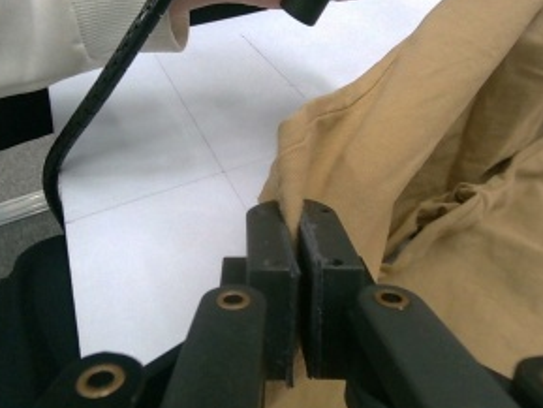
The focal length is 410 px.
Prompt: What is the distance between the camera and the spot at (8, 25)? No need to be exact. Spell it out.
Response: Twenty-two centimetres

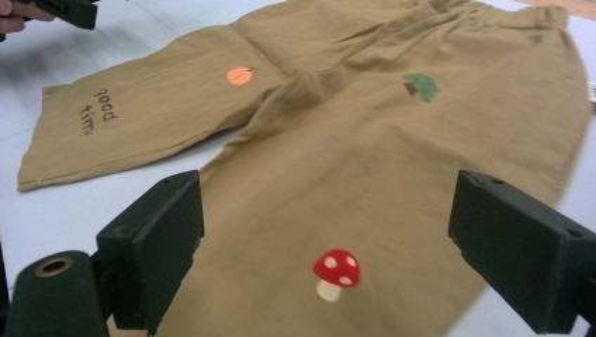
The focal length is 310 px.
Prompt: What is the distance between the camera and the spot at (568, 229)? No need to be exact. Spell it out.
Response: Six centimetres

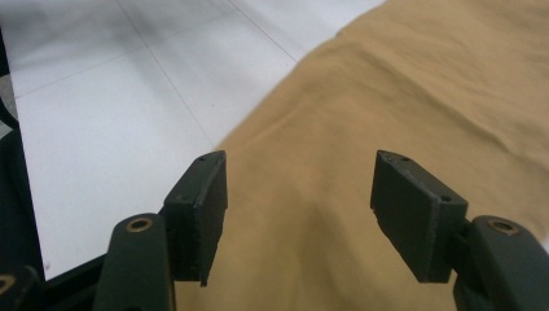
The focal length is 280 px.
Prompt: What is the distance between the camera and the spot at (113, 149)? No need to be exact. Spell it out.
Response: Nineteen centimetres

